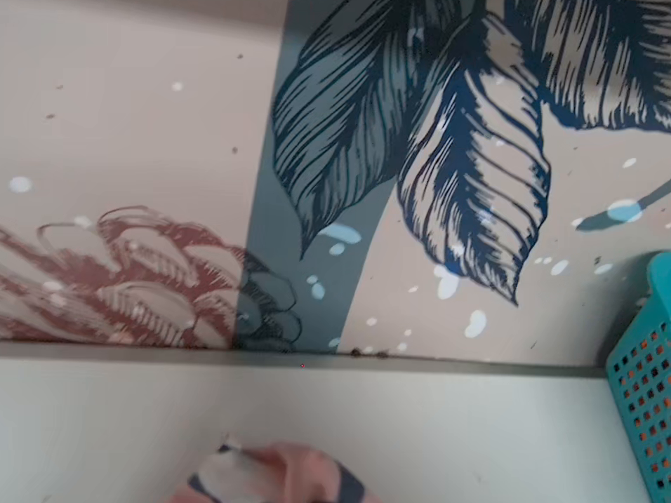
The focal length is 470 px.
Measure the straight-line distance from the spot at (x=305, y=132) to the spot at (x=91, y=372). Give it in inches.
8.6 in.
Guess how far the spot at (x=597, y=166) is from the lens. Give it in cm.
29.9 cm.
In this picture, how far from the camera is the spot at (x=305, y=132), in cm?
25.0 cm.
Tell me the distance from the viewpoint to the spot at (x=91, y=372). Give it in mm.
320 mm.
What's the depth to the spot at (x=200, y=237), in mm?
289 mm.
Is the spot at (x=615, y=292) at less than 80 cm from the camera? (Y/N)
Y.
